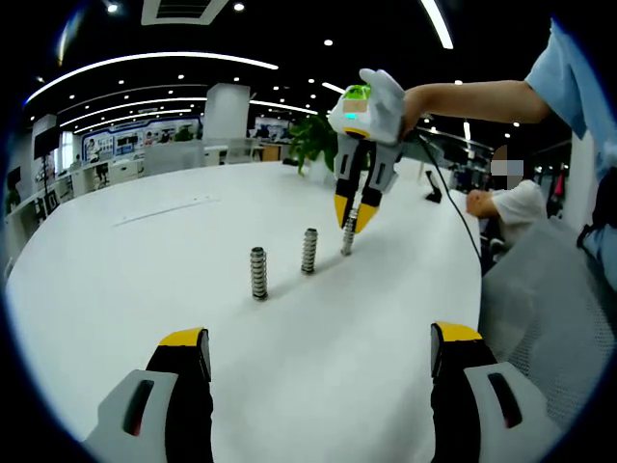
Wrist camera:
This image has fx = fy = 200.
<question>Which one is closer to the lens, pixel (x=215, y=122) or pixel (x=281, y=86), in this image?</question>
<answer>Pixel (x=215, y=122), I think.</answer>
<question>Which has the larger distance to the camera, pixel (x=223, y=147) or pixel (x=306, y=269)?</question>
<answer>Pixel (x=223, y=147) is farther.</answer>
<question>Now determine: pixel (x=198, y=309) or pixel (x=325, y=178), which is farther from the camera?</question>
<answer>Pixel (x=325, y=178), I'd say.</answer>
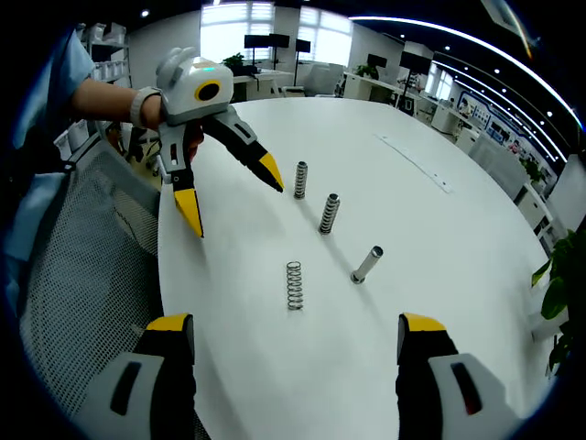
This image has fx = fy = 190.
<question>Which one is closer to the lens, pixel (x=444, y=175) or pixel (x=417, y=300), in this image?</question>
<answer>Pixel (x=417, y=300), I think.</answer>
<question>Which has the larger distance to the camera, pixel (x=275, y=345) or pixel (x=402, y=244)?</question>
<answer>Pixel (x=402, y=244) is farther.</answer>
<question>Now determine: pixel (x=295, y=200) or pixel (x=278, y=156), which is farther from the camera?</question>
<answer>Pixel (x=278, y=156), I'd say.</answer>
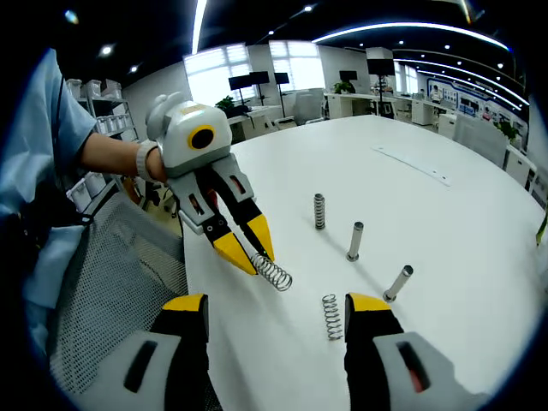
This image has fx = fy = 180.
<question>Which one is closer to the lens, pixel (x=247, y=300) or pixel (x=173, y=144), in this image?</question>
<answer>Pixel (x=173, y=144), I think.</answer>
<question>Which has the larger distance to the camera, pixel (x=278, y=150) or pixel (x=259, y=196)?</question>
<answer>Pixel (x=278, y=150) is farther.</answer>
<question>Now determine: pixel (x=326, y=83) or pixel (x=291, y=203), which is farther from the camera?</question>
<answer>Pixel (x=326, y=83), I'd say.</answer>
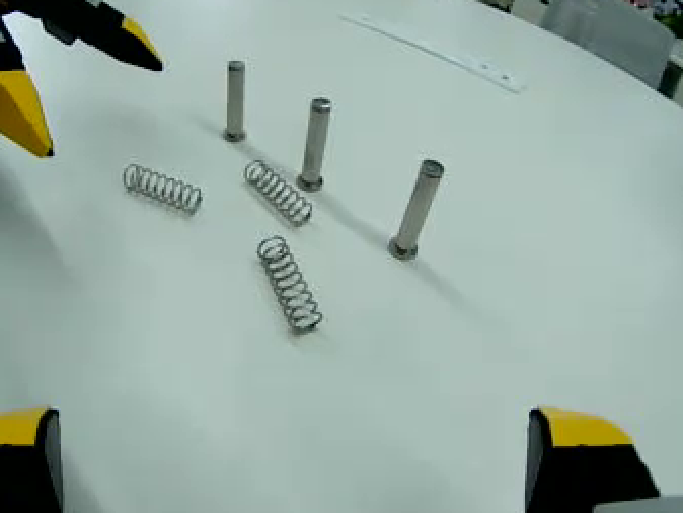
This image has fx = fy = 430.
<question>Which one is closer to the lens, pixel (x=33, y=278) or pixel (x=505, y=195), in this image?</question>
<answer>Pixel (x=33, y=278), I think.</answer>
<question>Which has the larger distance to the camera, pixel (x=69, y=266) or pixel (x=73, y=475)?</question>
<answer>Pixel (x=69, y=266) is farther.</answer>
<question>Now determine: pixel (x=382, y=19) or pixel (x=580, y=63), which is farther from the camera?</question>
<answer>Pixel (x=580, y=63), I'd say.</answer>
